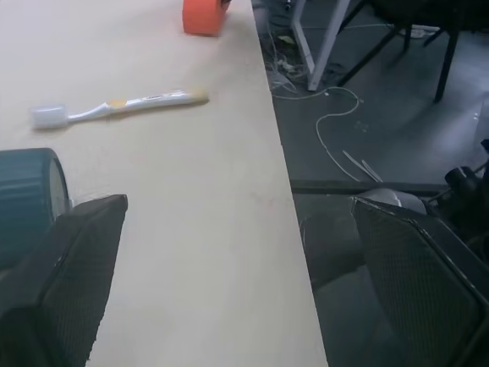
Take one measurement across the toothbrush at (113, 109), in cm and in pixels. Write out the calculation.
Real size: about 16.7 cm
Edge pixels: (32, 119), (208, 98)
Size in pixels = sqrt((208 - 32)^2 + (119 - 98)^2) = 177 px
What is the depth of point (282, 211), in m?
0.280
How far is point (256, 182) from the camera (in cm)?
29.6
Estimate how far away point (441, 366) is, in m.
0.064
